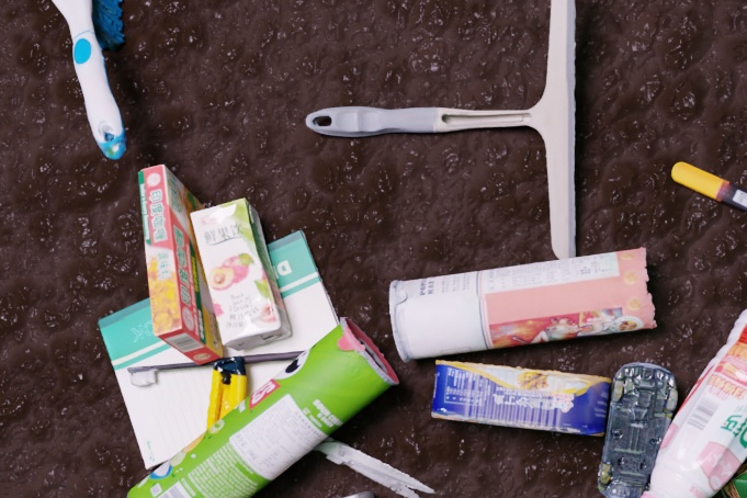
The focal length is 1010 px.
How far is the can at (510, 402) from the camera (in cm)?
83.8
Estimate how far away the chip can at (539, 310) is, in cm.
84.7
